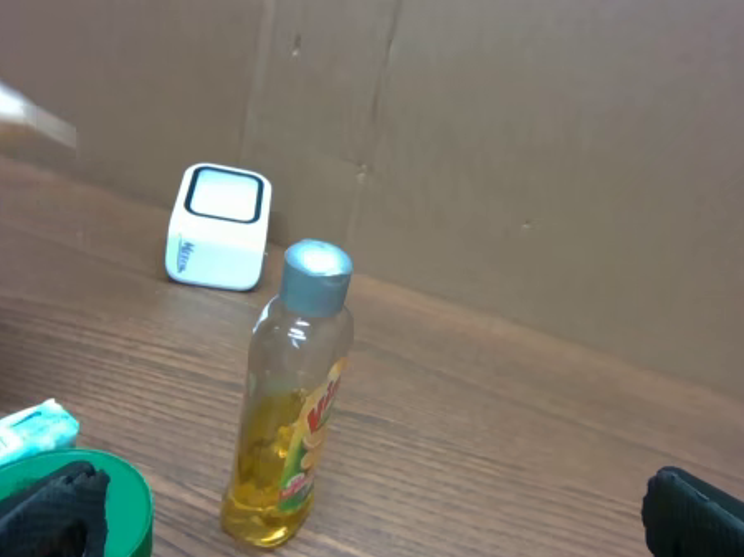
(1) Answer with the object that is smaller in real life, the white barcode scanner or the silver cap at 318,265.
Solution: silver cap
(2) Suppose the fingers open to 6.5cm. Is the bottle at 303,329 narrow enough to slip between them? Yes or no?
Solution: yes
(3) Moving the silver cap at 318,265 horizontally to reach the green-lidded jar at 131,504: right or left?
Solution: left
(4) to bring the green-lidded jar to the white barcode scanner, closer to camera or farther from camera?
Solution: farther
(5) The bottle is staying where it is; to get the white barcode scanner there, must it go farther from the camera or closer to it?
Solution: closer
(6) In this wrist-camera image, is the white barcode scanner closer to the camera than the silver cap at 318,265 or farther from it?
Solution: farther
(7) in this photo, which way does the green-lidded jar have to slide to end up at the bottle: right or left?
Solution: right
